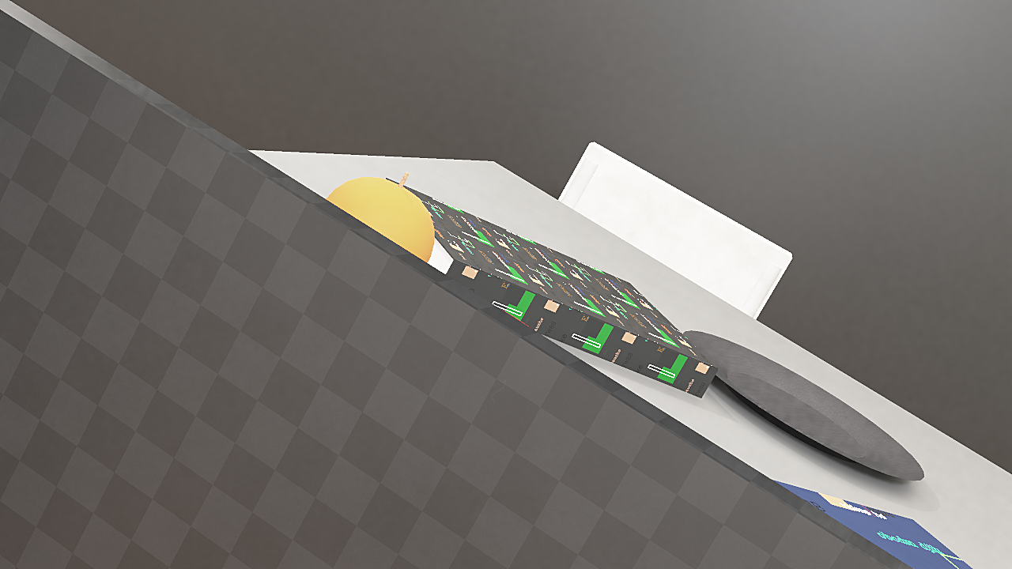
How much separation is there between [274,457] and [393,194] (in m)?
0.49

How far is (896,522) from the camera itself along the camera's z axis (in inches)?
35.96

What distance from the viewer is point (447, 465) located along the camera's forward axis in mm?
559

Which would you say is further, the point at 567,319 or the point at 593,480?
the point at 567,319

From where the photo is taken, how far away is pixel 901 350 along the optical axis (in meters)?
4.12

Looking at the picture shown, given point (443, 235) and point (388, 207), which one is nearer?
point (388, 207)

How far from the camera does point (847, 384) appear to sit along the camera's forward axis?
1.68 metres

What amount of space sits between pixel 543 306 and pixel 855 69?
9.810 ft

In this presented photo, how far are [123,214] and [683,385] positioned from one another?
2.450ft

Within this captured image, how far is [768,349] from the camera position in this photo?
5.358 feet

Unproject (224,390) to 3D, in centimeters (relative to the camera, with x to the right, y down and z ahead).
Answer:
(-9.6, 3.6, 58.2)

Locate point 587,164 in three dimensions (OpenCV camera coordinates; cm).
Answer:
(14.7, -21.7, 309.3)

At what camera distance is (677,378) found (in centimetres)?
127.7

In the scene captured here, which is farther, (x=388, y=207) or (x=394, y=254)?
(x=388, y=207)

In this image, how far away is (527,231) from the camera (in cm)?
156.2

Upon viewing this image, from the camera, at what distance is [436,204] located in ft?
4.32

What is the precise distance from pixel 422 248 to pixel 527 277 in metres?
0.20
